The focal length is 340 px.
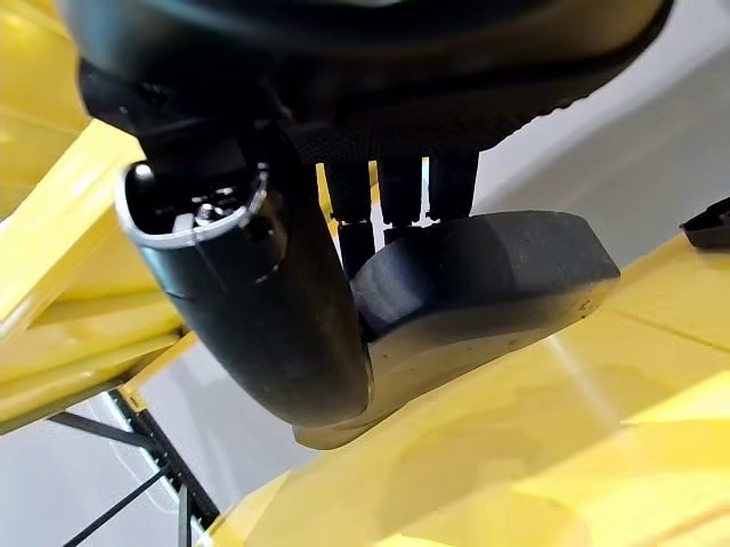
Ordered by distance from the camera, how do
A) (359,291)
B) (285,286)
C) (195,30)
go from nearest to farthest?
(195,30) < (285,286) < (359,291)

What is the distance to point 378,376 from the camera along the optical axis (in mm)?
110

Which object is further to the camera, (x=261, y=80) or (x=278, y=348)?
(x=278, y=348)

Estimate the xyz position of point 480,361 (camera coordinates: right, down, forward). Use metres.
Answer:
(0.041, 0.028, 0.122)

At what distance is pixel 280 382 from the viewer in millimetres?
72

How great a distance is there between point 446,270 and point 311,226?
0.046 metres

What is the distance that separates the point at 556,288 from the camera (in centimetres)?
9.8

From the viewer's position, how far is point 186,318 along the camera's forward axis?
0.062 metres

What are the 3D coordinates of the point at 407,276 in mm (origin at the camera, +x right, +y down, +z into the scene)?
(12, -2, 97)

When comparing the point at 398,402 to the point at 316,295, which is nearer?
the point at 316,295

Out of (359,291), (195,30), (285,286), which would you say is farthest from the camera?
(359,291)

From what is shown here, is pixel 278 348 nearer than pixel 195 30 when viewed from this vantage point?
No

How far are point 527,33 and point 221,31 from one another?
3.6cm

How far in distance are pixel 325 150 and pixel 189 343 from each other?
725 mm

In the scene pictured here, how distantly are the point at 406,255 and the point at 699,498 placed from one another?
19.5cm

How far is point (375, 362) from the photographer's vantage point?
0.102 meters

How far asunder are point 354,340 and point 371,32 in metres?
0.059

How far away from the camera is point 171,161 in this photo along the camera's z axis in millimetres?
51

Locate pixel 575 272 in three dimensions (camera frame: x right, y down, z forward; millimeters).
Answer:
(64, -3, 104)

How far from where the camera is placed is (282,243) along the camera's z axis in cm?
5.6

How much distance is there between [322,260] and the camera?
67 millimetres

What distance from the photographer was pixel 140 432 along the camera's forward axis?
2.351ft
